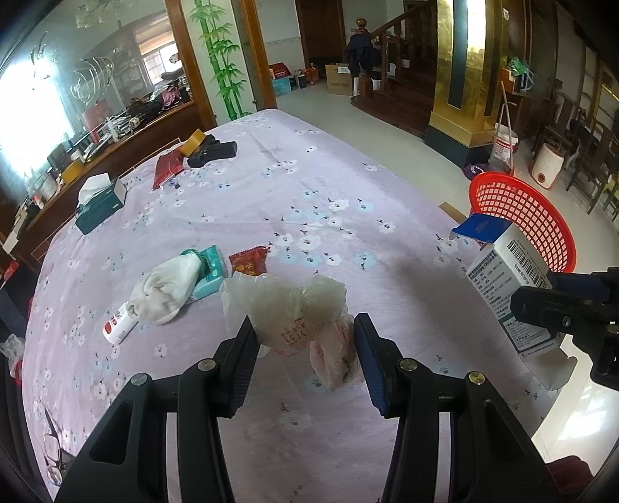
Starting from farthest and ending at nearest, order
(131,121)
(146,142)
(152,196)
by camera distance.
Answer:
(146,142), (131,121), (152,196)

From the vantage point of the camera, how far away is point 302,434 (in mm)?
159

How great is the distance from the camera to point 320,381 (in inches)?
7.30

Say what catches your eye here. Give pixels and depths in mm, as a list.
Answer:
- red pouch (168, 168): 441 mm
- small white tube (118, 329): 215 mm
- table (348, 163): 367 mm
- red snack packet (248, 263): 235 mm
- teal packet (211, 271): 251 mm
- crumpled plastic bag (294, 310): 103 mm

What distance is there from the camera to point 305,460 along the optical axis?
5.63 inches

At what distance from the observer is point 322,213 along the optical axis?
0.31 meters

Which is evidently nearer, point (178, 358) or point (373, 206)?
point (178, 358)

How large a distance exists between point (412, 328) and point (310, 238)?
0.502ft

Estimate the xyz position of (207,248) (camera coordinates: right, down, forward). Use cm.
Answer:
(-12.2, -1.0, 27.1)

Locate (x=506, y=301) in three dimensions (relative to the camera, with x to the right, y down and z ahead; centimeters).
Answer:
(11.3, 2.5, 9.9)

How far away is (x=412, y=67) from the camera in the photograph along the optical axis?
2044 mm

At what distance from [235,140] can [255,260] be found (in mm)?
408

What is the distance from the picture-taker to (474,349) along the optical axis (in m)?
0.17

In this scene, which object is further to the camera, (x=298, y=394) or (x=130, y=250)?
(x=130, y=250)

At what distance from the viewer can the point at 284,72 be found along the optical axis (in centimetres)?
307.4

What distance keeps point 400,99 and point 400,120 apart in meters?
0.41

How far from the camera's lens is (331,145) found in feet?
1.35

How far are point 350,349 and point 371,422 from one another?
0.11 m
